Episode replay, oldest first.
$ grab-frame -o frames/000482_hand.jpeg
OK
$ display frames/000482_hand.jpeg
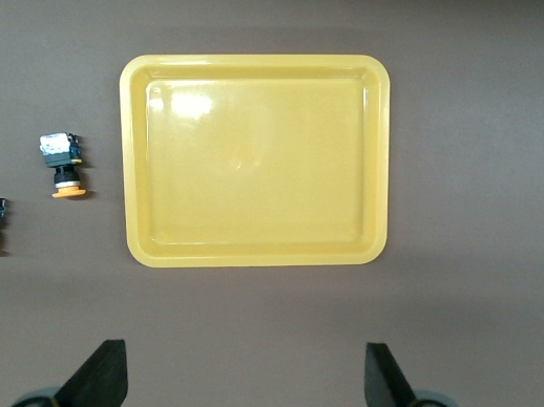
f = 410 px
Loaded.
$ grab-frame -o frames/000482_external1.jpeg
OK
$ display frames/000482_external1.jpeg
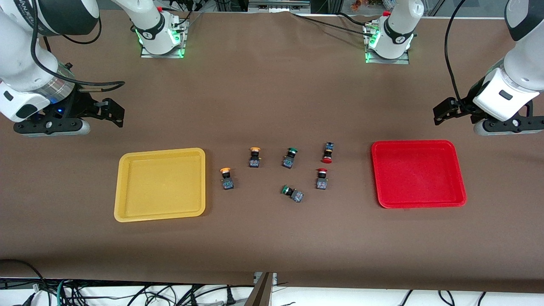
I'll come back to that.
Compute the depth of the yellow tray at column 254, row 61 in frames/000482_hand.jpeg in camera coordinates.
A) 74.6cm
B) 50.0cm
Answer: B
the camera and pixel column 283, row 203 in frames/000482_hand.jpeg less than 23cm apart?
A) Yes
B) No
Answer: B
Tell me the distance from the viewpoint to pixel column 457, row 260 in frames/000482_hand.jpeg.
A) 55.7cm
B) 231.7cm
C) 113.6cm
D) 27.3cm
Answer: A
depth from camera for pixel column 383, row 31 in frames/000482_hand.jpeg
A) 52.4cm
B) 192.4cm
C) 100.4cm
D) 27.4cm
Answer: A
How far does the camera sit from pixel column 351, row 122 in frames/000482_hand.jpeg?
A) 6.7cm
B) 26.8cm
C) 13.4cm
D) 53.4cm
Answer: D
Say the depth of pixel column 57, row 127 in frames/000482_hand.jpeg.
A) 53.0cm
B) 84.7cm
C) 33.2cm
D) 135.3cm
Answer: A
